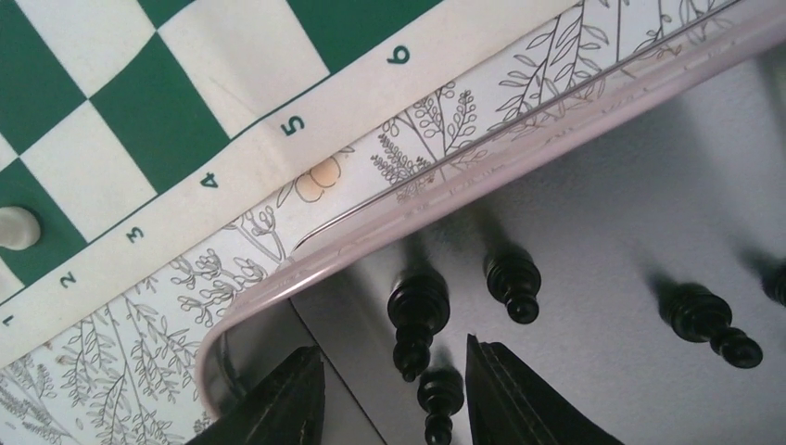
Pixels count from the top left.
Distance the end effector must still advance to come level with the board located at [178, 101]?
Options: 3.5 centimeters | 5.5 centimeters | 2.2 centimeters
Answer: 5.5 centimeters
What planar move lines the claw up with the board located at [178, 101], no forward motion?
Options: left: 7.1 centimeters; up: 5.4 centimeters | right: 7.1 centimeters; up: 5.4 centimeters | left: 7.1 centimeters; down: 5.4 centimeters | right: 7.1 centimeters; down: 5.4 centimeters
Answer: left: 7.1 centimeters; up: 5.4 centimeters
